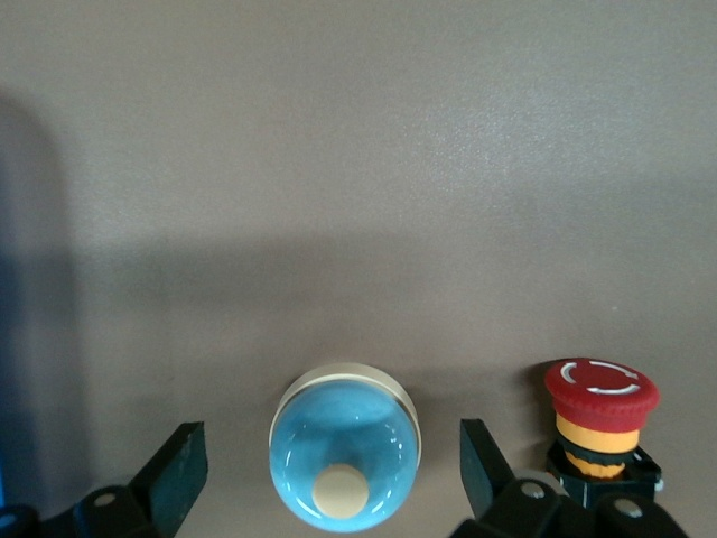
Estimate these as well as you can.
If a strip of tape covers one side edge of the picture far enough to hide the red push button at (602,420) but not the blue bell, which edge is it on: left or right?
Right
If I tell someone standing where the camera is to look right of the blue bell to find the red push button at (602,420), is that correct advice?
Yes
